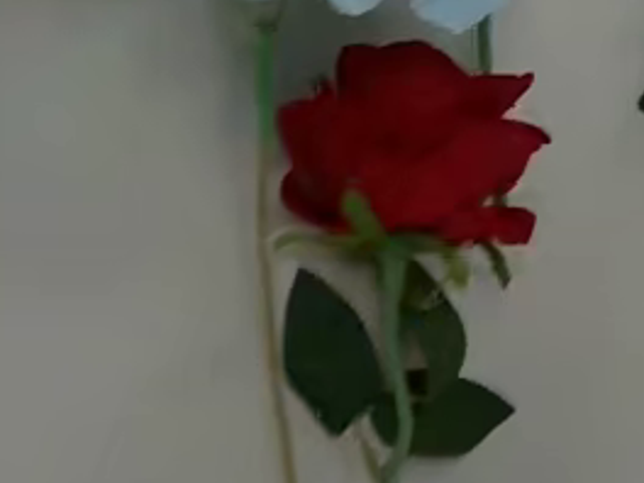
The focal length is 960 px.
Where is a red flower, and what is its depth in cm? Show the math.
Position in the image: (423, 142)
Edges: (280, 127), (532, 152)
Size in the image = √((532 - 280)² + (152 - 127)²) = 253 px
Actual size ≈ 8.2 cm
Depth = focal length × actual size / size in the image = 960 × 8.2 / 253 = 31.1 cm
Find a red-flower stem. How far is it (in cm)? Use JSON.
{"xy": [391, 271], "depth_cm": 31.9}
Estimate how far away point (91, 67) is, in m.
0.317
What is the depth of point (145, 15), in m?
0.329
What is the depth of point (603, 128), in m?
0.419
